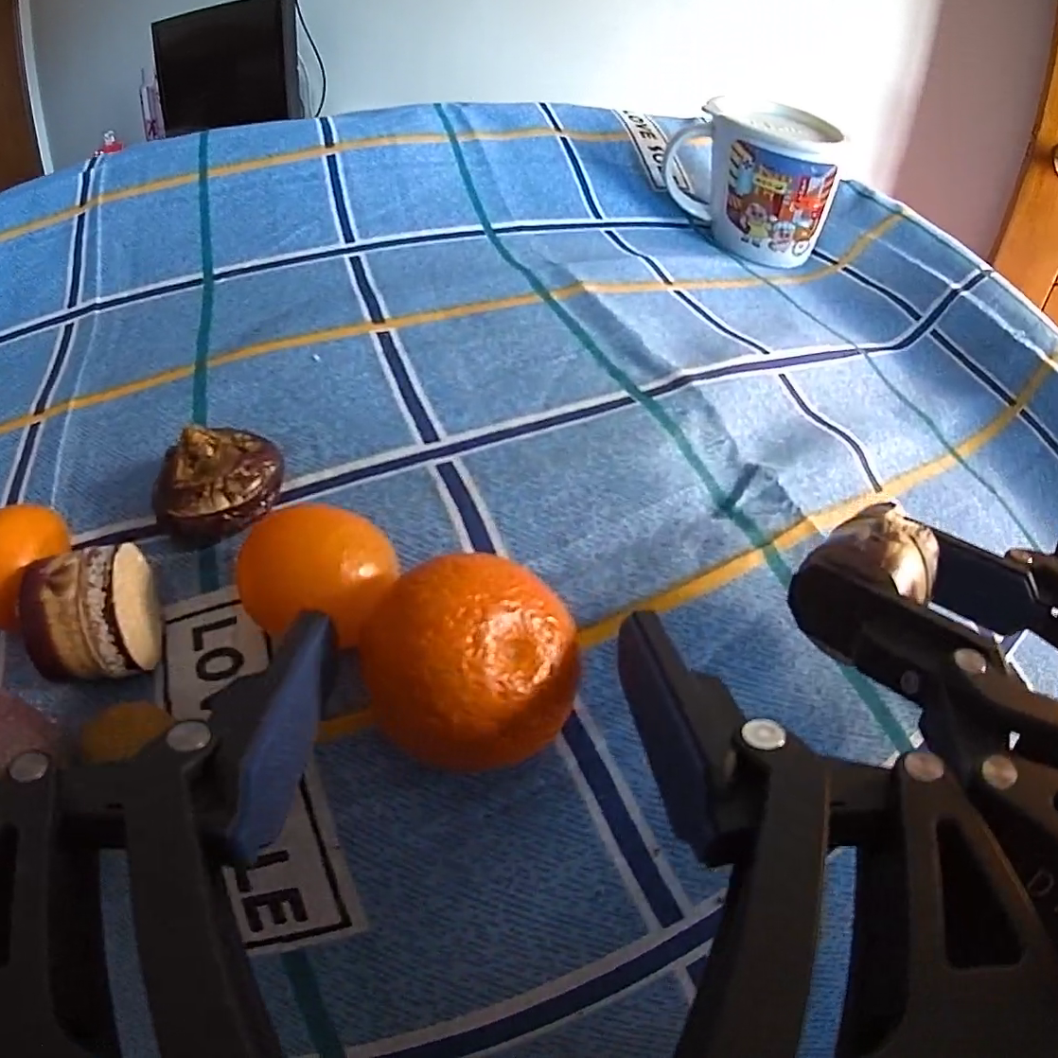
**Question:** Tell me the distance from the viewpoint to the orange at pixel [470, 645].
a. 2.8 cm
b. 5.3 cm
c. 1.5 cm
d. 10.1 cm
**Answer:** d.

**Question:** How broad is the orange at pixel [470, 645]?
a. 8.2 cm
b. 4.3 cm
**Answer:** b.

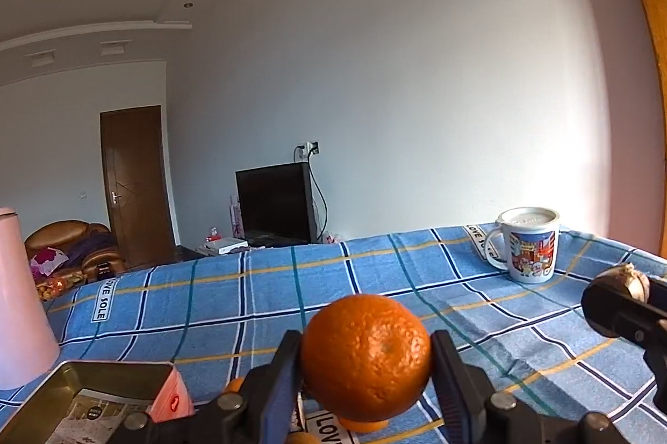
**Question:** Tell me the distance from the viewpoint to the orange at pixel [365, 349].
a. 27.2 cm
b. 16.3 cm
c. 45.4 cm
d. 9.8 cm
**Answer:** d.

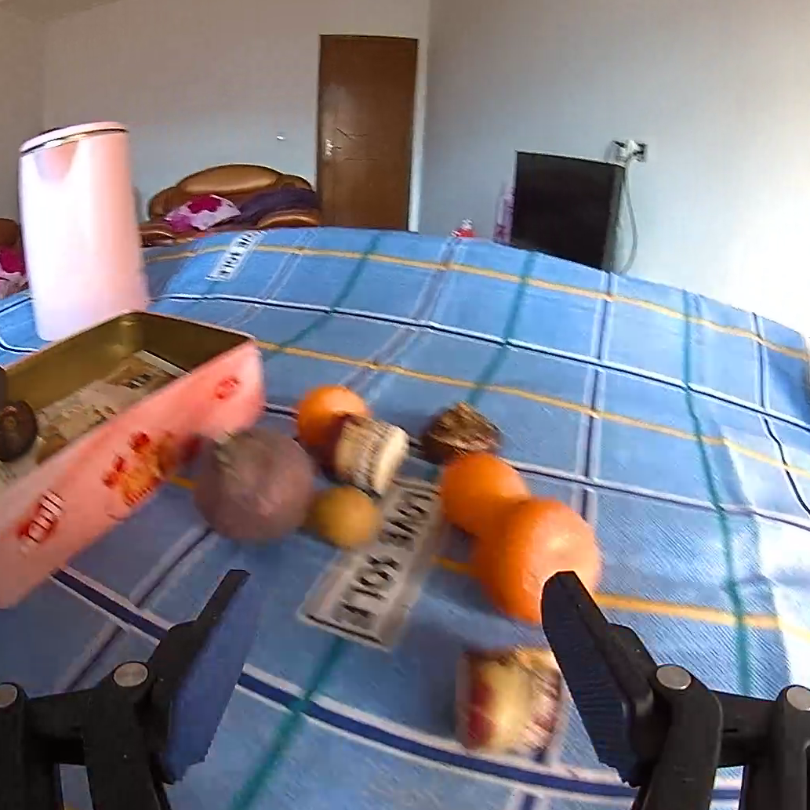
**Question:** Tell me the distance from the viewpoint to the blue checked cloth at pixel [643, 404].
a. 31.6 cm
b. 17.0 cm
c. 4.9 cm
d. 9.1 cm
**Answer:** a.

